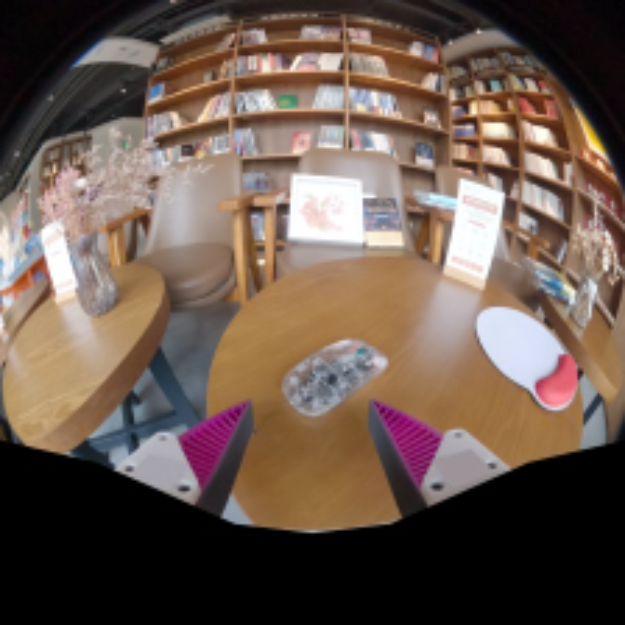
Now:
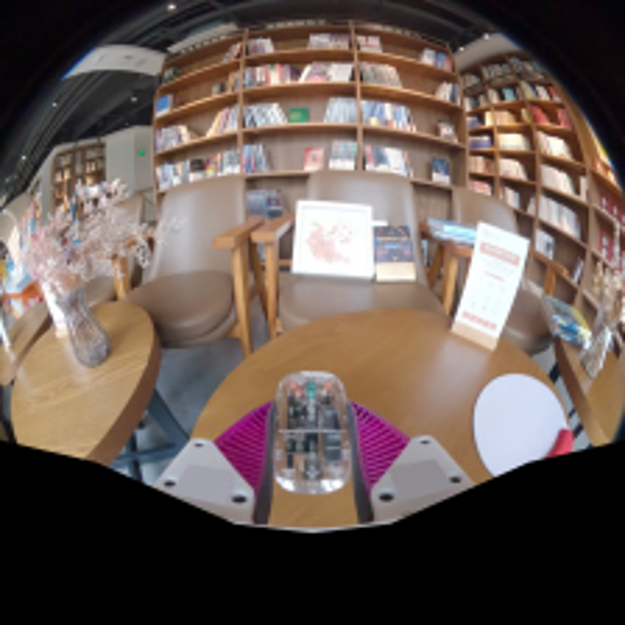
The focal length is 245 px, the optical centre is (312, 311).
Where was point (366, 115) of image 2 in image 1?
[354, 102]
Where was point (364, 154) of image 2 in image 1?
[350, 138]
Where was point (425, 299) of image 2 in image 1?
[415, 258]
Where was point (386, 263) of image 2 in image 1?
[376, 231]
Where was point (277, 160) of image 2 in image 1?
[266, 144]
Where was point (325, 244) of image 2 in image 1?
[318, 213]
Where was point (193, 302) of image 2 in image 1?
[194, 267]
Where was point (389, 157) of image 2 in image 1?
[375, 141]
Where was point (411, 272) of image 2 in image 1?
[399, 239]
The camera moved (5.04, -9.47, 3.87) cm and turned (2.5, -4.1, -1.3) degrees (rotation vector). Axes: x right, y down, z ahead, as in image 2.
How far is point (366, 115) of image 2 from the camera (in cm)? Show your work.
Match in image 1: (354, 102)
Lens distortion: too large to triangulate
Depth: about 129.5 cm
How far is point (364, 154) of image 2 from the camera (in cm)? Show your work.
Match in image 1: (350, 138)
Lens distortion: too large to triangulate
Depth: about 149.7 cm
